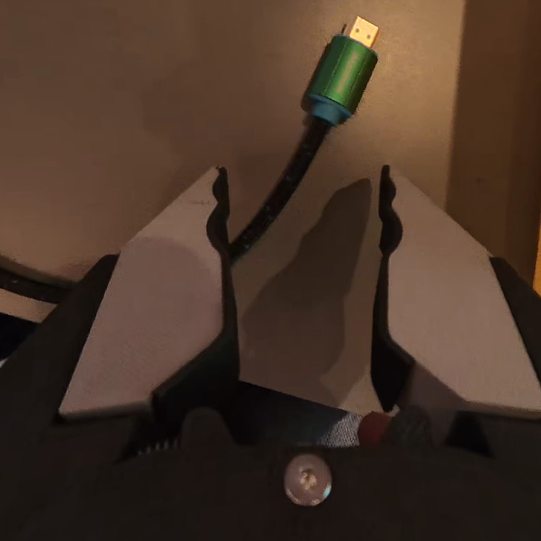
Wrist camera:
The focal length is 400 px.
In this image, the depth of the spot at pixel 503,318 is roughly 7.5 centimeters.
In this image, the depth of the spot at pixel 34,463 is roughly 6.3 centimeters.
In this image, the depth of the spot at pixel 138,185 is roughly 16.1 centimeters.
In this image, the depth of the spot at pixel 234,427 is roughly 19.4 centimeters.
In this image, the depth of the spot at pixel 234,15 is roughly 14.4 centimeters.
